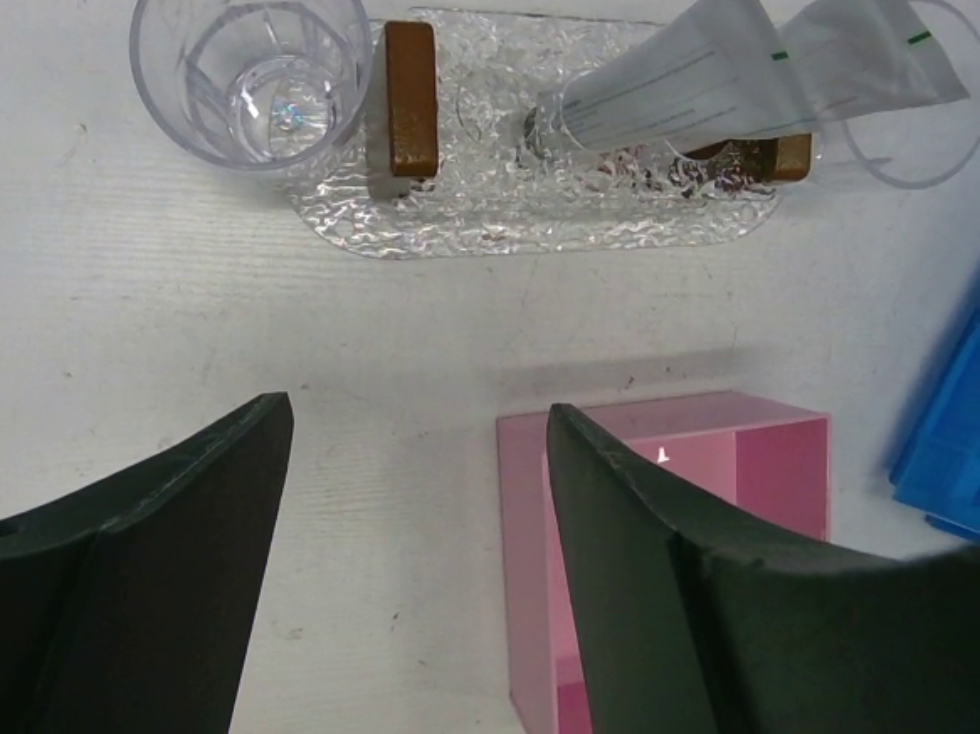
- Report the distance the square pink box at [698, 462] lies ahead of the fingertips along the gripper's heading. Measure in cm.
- Close to 10.6 cm.
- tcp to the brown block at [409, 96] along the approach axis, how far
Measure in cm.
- I'd say 14.8 cm.
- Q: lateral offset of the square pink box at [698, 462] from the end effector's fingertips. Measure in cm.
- Roughly 15.4 cm to the right.
